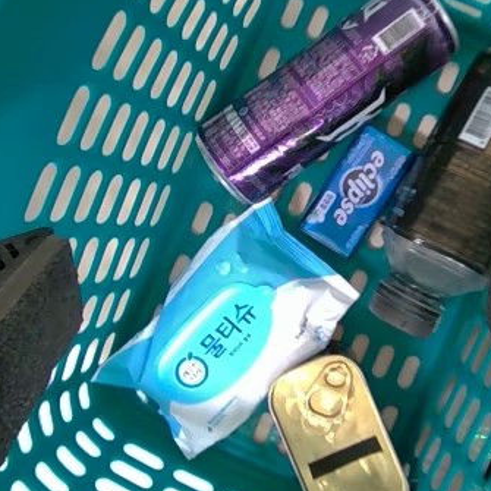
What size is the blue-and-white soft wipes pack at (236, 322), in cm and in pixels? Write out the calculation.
True span ≈ 12.2 cm
Opposite edges: (157, 402), (308, 251)
Span in pixels = √((308 - 157)² + (402 - 251)²) = 214 px
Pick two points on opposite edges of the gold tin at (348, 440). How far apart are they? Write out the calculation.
True span ≈ 5.6 cm
Opposite edges: (294, 464), (384, 426)
Span in pixels = √((384 - 294)² + (464 - 426)²) = 98 px
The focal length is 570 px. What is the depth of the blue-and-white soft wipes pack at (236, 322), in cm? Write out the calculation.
Distance from the camera = focal length × true span / span in pixels = 570 × 12.2 / 214 = 32.5 cm
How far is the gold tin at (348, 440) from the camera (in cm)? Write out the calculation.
Distance from the camera = focal length × true span / span in pixels = 570 × 5.6 / 98 = 32.6 cm
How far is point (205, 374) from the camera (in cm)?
32.2
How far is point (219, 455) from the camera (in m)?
0.37
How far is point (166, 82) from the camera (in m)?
0.29
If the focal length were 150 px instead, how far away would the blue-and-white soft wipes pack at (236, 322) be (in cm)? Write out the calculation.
Distance from the camera = focal length × true span / span in pixels = 150 × 12.2 / 214 = 8.6 cm
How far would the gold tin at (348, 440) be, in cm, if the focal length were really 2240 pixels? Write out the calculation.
Distance from the camera = focal length × true span / span in pixels = 2240 × 5.6 / 98 = 128.0 cm
